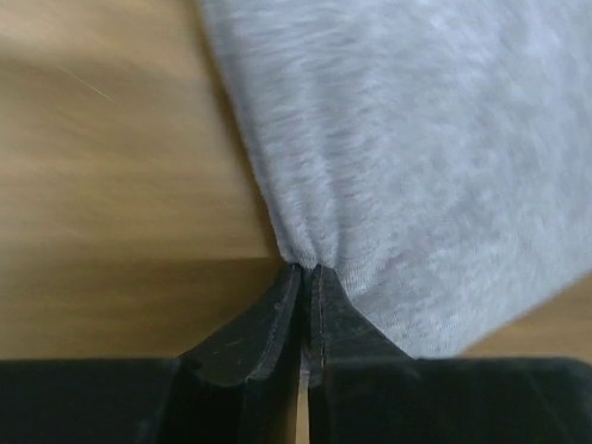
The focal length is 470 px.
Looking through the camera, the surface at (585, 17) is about seven inches away.
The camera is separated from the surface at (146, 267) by five inches.
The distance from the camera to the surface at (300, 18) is five inches.
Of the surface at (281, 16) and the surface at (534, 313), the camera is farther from the surface at (534, 313).
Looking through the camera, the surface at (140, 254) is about five inches away.
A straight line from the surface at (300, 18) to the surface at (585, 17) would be five inches long.
